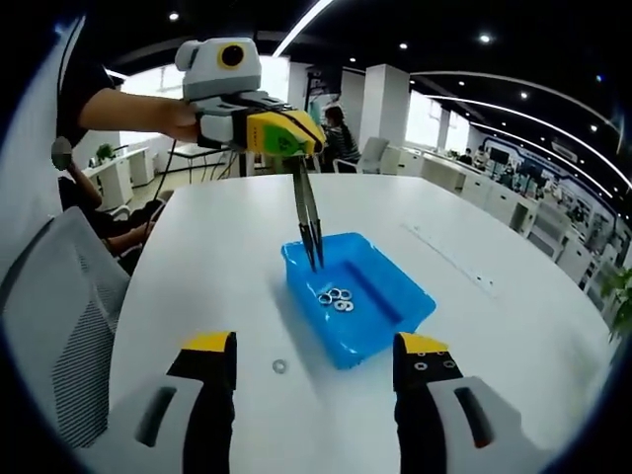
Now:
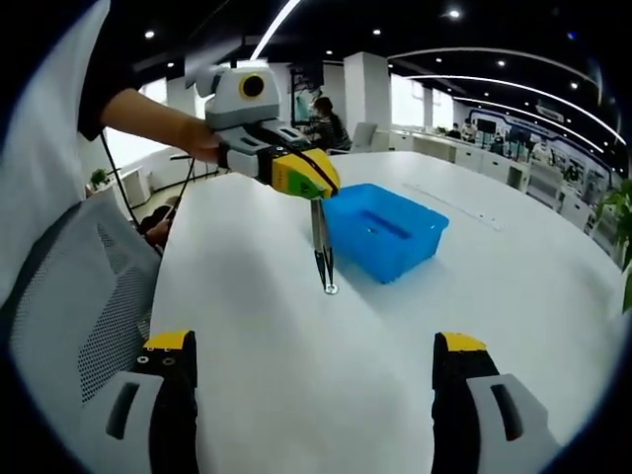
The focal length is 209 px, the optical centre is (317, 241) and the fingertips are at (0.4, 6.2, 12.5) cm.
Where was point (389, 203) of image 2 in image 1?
[374, 262]
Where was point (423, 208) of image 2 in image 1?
[410, 282]
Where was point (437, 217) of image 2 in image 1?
[424, 298]
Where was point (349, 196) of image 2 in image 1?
[333, 244]
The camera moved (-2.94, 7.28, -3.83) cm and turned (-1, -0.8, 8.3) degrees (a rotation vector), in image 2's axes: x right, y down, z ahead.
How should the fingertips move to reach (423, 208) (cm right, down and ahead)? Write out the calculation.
Match in image 1: (410, 282)
Lens distortion: too large to triangulate
Depth ~ 26.3 cm
Right of the camera ~ 14.7 cm
Down from the camera ~ -4.6 cm
From the fingertips = (right, down, depth) - fingertips = (14.7, -4.6, 26.3) - (0.4, 6.2, 12.5) = (14.3, -10.8, 13.8) cm
Is that point where the fingertips would close? no
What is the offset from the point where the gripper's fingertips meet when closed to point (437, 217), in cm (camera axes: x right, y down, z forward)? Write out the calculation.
Match in image 1: (424, 298)
Lens distortion: too large to triangulate
Depth ~ 24.2 cm
Right of the camera ~ 15.9 cm
Down from the camera ~ -3.1 cm
From the fingertips = (right, down, depth) - fingertips = (15.9, -3.1, 24.2) - (0.4, 6.2, 12.5) = (15.5, -9.3, 11.7) cm
Is that point where the fingertips would close? no
